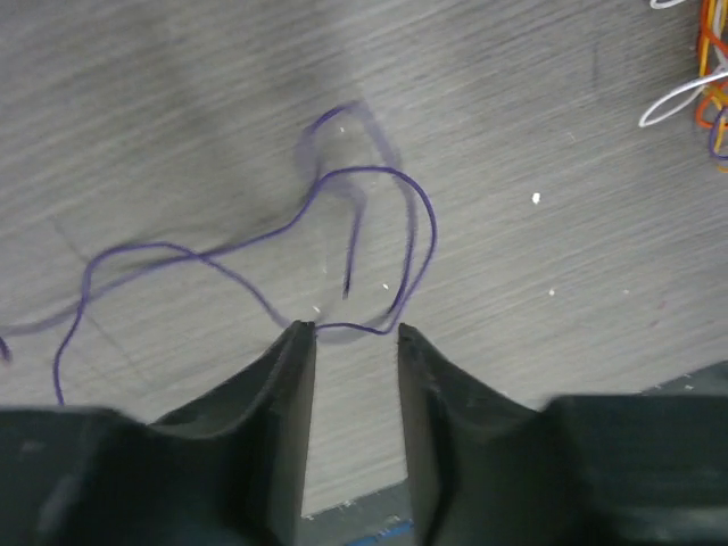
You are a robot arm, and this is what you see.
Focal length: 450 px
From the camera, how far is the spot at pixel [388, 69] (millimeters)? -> 160 millimeters
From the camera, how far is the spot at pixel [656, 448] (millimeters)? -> 32 millimeters
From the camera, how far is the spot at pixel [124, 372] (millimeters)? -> 211 millimeters
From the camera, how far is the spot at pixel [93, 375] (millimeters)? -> 208 millimeters
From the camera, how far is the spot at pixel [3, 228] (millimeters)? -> 162 millimeters
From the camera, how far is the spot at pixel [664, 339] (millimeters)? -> 287 millimeters
